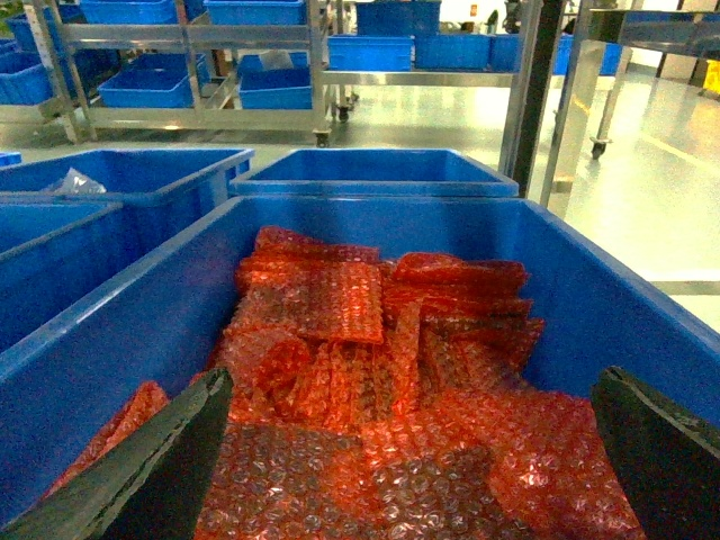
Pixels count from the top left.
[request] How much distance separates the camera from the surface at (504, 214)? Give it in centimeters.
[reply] About 53.1 cm.
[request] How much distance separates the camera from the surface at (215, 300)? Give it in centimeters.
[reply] About 41.4 cm.
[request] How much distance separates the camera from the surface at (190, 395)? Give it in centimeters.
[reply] About 8.5 cm.
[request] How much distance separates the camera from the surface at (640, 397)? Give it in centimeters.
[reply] About 8.8 cm.
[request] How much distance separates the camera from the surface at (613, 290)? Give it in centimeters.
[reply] About 30.9 cm.
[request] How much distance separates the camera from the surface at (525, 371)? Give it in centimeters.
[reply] About 45.8 cm.
